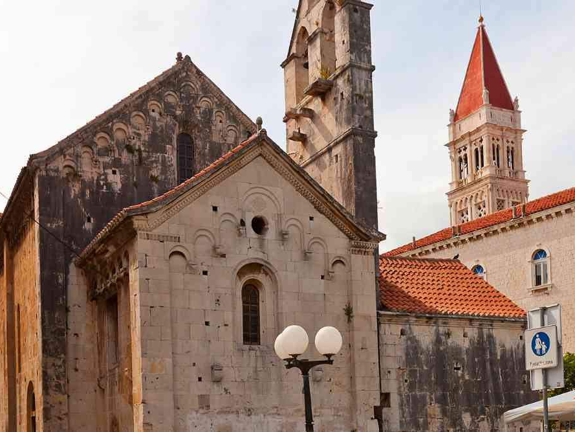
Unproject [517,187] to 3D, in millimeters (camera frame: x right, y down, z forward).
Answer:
(19648, -2436, 75415)

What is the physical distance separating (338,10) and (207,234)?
8.32 m

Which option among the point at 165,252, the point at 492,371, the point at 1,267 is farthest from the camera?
the point at 1,267

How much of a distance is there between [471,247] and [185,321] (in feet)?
91.3

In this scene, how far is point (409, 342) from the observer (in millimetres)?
21984

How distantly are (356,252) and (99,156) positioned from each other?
7.23 m

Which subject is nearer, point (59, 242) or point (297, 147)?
point (59, 242)

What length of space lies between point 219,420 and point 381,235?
6420 mm

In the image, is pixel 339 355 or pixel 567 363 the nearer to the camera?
pixel 339 355

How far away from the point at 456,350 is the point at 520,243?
65.6ft

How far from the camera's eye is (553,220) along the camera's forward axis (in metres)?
39.3

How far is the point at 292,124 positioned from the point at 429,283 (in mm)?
6337

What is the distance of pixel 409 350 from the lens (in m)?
21.9

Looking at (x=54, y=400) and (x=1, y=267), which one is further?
(x=1, y=267)

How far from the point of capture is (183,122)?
79.0 feet

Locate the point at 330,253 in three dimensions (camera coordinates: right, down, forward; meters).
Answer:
(1.02, 0.90, 21.10)

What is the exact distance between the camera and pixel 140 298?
1846 centimetres

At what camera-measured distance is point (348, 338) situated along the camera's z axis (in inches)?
825

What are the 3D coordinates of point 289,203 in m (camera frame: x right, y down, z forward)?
(0.05, -0.31, 20.75)

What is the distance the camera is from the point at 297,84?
86.3 feet

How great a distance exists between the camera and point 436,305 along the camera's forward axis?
2295cm

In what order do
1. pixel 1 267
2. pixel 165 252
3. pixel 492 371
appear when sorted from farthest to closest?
pixel 1 267
pixel 492 371
pixel 165 252

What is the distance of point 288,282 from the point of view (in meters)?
20.3
